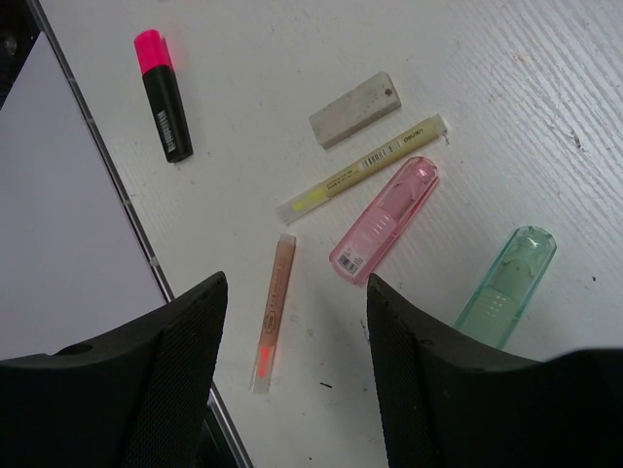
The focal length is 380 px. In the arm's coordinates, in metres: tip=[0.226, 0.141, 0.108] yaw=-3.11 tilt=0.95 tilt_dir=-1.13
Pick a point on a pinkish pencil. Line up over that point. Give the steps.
Pinkish pencil: at (274, 309)
Where the gripper would land: (372, 262)
Error right in the image ≈ -0.074 m
Error up in the image ≈ -0.039 m
Image right, in the arm's axes = (cos(yaw), sin(yaw)) = (cos(-3.11), sin(-3.11)) = (-1.000, -0.032)
Image up, in the arm's axes = (-sin(yaw), cos(yaw)) = (0.032, -1.000)
Move = error right × image right + error up × image up = -0.074 × (-1.000, -0.032) + (-0.039) × (0.032, -1.000) = (0.073, 0.041) m
New position = tip + move = (0.226, 0.141) + (0.073, 0.041) = (0.299, 0.182) m
Distance to move = √(0.073² + 0.041²) = 0.084 m
Lined up before the move (within 0.02 m)? 0.084 ≥ 0.02, so no
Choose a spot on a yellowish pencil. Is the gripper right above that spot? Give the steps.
Yellowish pencil: at (366, 167)
Where the gripper would land: (372, 262)
Error right in the image ≈ -0.005 m
Error up in the image ≈ 0.056 m
Image right, in the arm's axes = (cos(yaw), sin(yaw)) = (cos(-3.11), sin(-3.11)) = (-1.000, -0.032)
Image up, in the arm's axes = (-sin(yaw), cos(yaw)) = (0.032, -1.000)
Move = error right × image right + error up × image up = -0.005 × (-1.000, -0.032) + 0.056 × (0.032, -1.000) = (0.007, -0.056) m
New position = tip + move = (0.226, 0.141) + (0.007, -0.056) = (0.233, 0.085) m
Distance to move = √(0.007² + (-0.056)²) = 0.056 m
Lined up (within 0.02 m)? 0.056 ≥ 0.02, so no
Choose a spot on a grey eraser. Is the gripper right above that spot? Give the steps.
Grey eraser: at (354, 108)
Where the gripper would land: (372, 262)
Error right in the image ≈ -0.012 m
Error up in the image ≈ 0.090 m
Image right, in the arm's axes = (cos(yaw), sin(yaw)) = (cos(-3.11), sin(-3.11)) = (-1.000, -0.032)
Image up, in the arm's axes = (-sin(yaw), cos(yaw)) = (0.032, -1.000)
Move = error right × image right + error up × image up = -0.012 × (-1.000, -0.032) + 0.090 × (0.032, -1.000) = (0.015, -0.090) m
New position = tip + move = (0.226, 0.141) + (0.015, -0.090) = (0.241, 0.051) m
Distance to move = √(0.015² + (-0.090)²) = 0.091 m
Lined up (within 0.02 m)? 0.091 ≥ 0.02, so no
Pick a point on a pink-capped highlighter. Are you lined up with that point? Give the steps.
Pink-capped highlighter: at (164, 96)
Where the gripper would land: (372, 262)
Error right in the image ≈ -0.173 m
Error up in the image ≈ 0.122 m
Image right, in the arm's axes = (cos(yaw), sin(yaw)) = (cos(-3.11), sin(-3.11)) = (-1.000, -0.032)
Image up, in the arm's axes = (-sin(yaw), cos(yaw)) = (0.032, -1.000)
Move = error right × image right + error up × image up = -0.173 × (-1.000, -0.032) + 0.122 × (0.032, -1.000) = (0.177, -0.116) m
New position = tip + move = (0.226, 0.141) + (0.177, -0.116) = (0.403, 0.025) m
Distance to move = √(0.177² + (-0.116)²) = 0.212 m
Lined up (within 0.02 m)? 0.212 ≥ 0.02, so no
